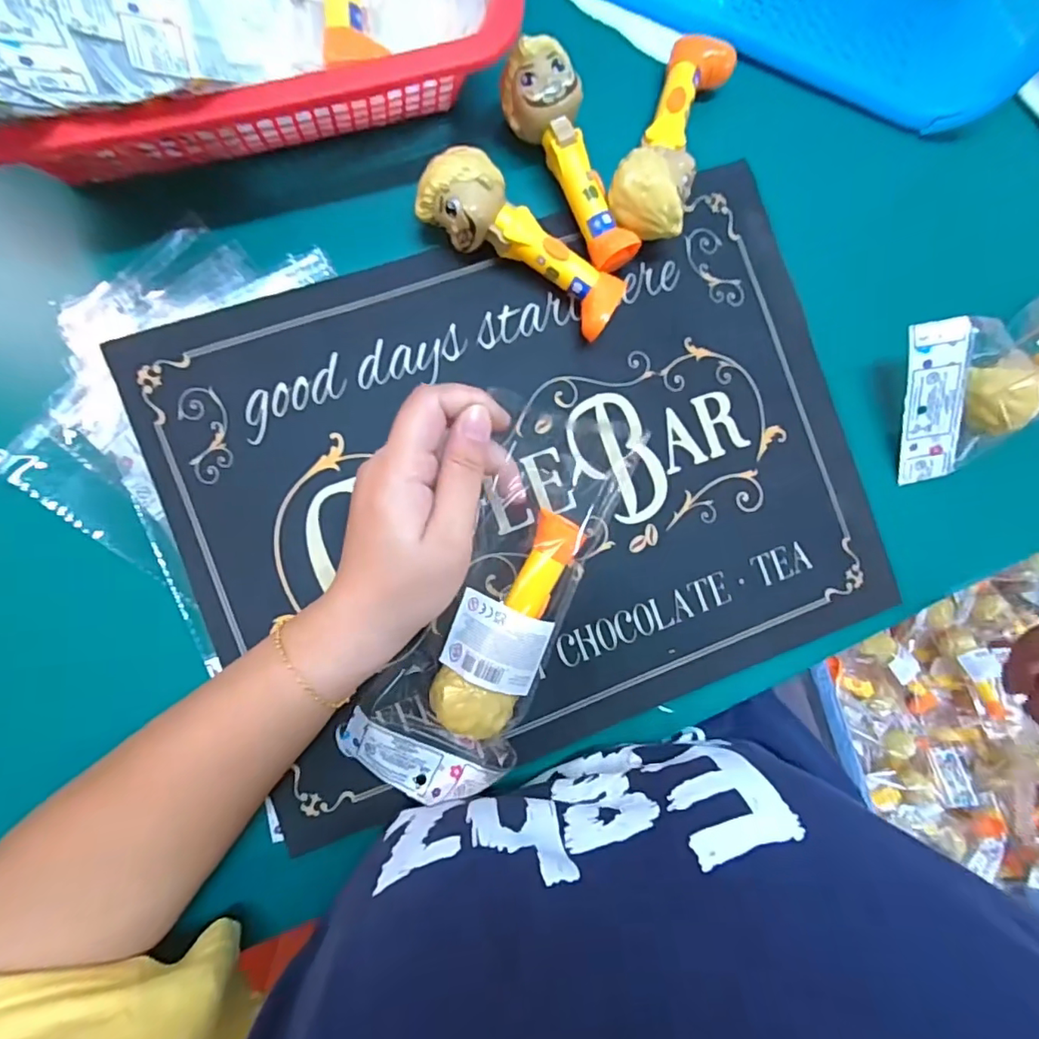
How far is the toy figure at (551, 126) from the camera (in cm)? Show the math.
Opposite edges: (521, 35), (611, 273)
Physical span ~ 14.4 cm
Apparent span = sqrt((611 - 521)**2 + (273 - 35)**2) = 254 px
Focal length ~ 550 px
Distance = focal length * physical span / apparent span = 550 * 14.4 / 254 = 31.2 cm
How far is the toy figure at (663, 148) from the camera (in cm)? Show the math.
Opposite edges: (705, 35), (639, 238)
Physical span ~ 12.2 cm
Apparent span = sqrt((705 - 639)**2 + (238 - 35)**2) = 213 px
Distance = focal length * physical span / apparent span = 550 * 12.2 / 213 = 31.5 cm
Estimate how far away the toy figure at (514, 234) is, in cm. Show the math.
Opposite edges: (425, 167), (611, 318)
Physical span ~ 13.3 cm
Apparent span = sqrt((611 - 425)**2 + (318 - 167)**2) = 240 px
Distance = focal length * physical span / apparent span = 550 * 13.3 / 240 = 30.5 cm
